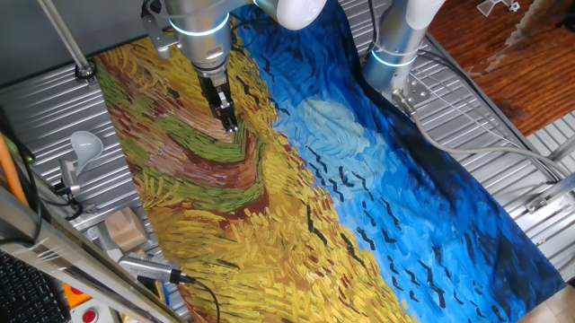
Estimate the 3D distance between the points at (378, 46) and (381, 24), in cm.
5.9
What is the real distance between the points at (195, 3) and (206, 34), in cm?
6.9
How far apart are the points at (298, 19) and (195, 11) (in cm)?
15.9
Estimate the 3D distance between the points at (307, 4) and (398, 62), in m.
0.51
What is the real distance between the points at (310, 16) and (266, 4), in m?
0.07
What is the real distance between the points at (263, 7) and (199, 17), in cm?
10.2
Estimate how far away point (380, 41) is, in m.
1.04
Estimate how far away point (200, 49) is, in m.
0.71
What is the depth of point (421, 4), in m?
0.89
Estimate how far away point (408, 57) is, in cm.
106.0
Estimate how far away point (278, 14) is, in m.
0.63
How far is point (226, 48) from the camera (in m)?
0.74
